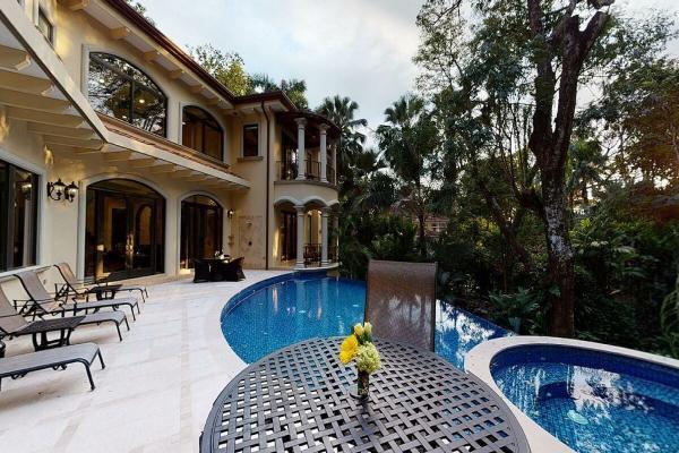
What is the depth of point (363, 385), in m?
1.935
